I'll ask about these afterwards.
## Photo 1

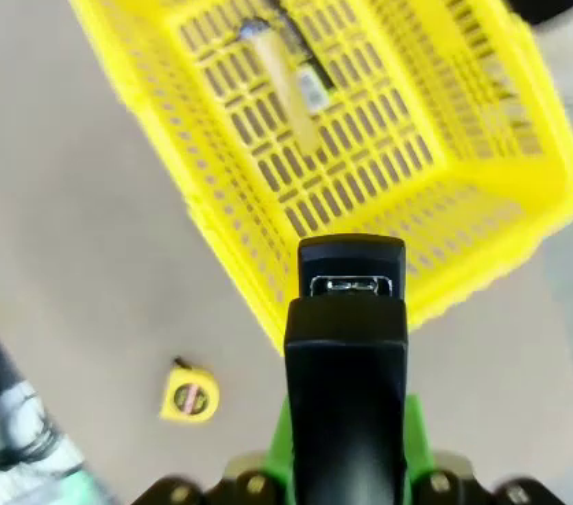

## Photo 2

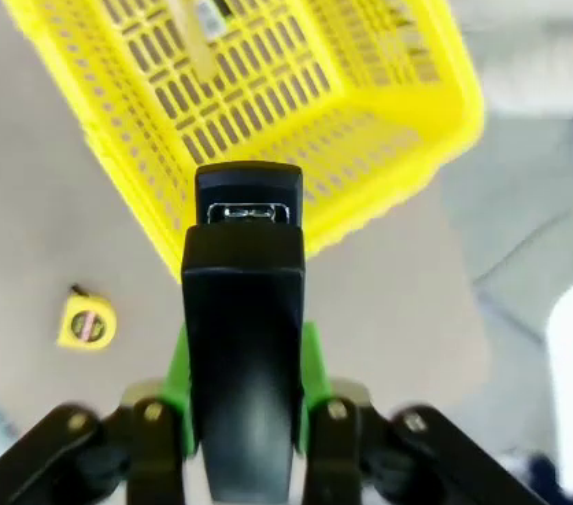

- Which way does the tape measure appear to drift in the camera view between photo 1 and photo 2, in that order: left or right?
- left
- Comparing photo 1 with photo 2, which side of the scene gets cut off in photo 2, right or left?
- left
